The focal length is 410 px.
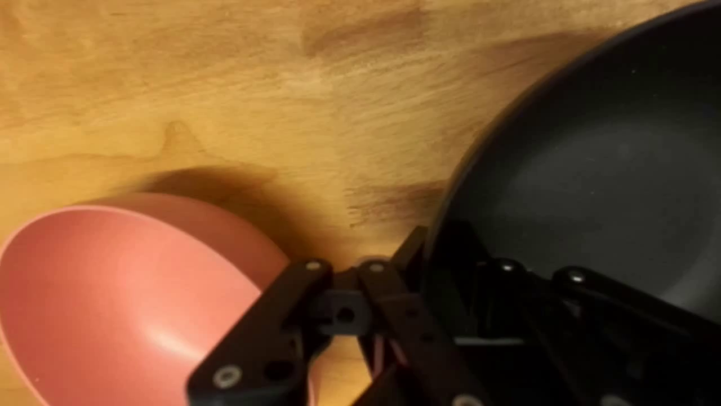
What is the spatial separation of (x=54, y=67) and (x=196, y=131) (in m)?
0.09

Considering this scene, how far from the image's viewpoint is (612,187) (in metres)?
0.17

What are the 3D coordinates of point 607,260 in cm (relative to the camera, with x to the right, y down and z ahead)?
(11.1, 2.5, 18.6)

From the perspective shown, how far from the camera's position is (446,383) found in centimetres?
7.3

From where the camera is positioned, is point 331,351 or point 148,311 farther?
point 148,311

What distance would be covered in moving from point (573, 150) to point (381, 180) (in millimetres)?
86

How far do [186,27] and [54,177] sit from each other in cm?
13.4

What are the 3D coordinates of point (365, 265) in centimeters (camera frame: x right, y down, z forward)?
(0.1, 1.9, 12.7)

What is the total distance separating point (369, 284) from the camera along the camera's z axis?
0.379 feet

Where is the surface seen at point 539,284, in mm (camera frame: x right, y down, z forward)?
(51, 23, 119)

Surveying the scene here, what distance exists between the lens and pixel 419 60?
181 millimetres

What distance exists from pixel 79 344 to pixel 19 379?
0.15 meters

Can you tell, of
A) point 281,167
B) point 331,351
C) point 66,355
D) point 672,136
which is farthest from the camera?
point 66,355

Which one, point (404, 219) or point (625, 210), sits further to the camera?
point (404, 219)

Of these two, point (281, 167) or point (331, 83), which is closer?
point (331, 83)

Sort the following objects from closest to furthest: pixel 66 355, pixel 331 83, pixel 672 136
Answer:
pixel 672 136, pixel 331 83, pixel 66 355

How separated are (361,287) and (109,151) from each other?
195 mm

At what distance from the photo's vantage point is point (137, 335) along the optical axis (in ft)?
0.89

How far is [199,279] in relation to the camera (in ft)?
0.83

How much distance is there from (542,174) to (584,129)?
23mm

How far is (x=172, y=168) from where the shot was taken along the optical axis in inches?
9.07

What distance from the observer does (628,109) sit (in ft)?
0.51

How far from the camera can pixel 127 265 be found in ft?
0.84
